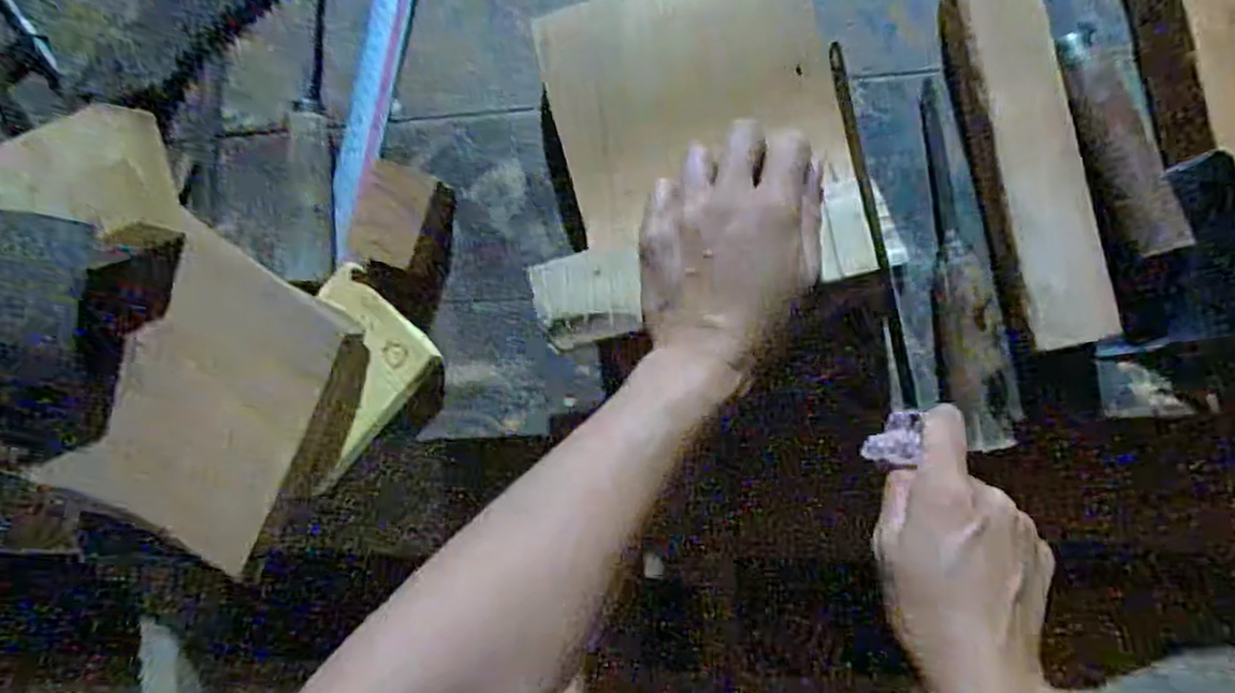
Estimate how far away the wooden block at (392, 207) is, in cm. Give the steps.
Edge pixels: (390, 160), (360, 263)
True span ≈ 7.1 cm
Apparent span = √((390 − 360)² + (263 − 160)²) = 107 px
Focal length ≈ 740 px
Distance = focal length × true span / apparent span = 740 × 7.1 / 107 = 49.1 cm
